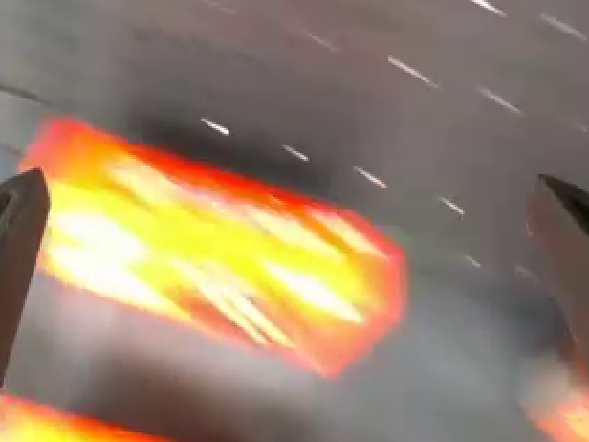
**what is distance of the surface at (0, 14) to the camera**
Depth: 35.3 cm.

**what is distance of the surface at (67, 35) to the camera**
Depth: 36.5 cm.

**what is distance of the surface at (534, 351) to the camera**
Depth: 49.5 cm.

